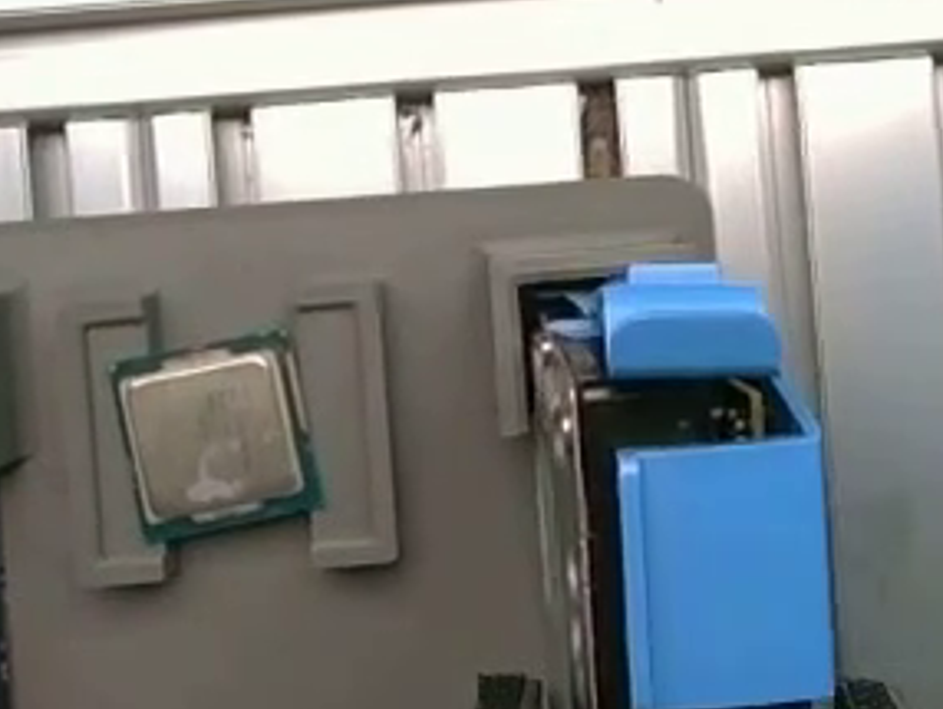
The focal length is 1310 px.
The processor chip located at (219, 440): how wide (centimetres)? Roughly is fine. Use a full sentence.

The span of the processor chip located at (219, 440) from edge to edge is 4 cm.

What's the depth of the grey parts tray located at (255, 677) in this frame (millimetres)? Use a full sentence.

The range from the camera to the grey parts tray located at (255, 677) is 276 mm.

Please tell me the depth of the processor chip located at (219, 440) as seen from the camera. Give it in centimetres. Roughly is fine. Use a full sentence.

The estimated depth of the processor chip located at (219, 440) from the camera is 26 cm.

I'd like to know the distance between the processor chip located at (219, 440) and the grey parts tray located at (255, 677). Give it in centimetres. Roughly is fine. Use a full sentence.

Measured point to point, the processor chip located at (219, 440) and the grey parts tray located at (255, 677) are 5 cm apart.

